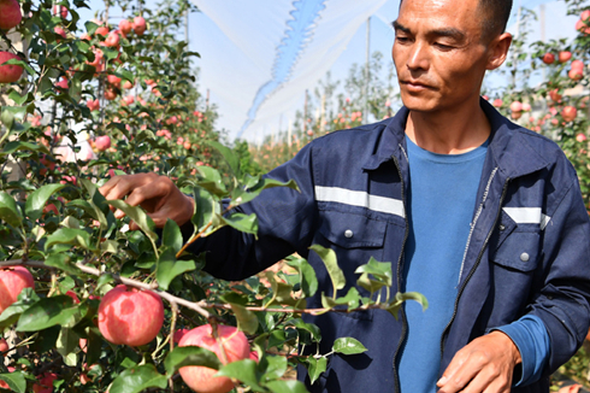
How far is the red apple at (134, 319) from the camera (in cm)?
80.3
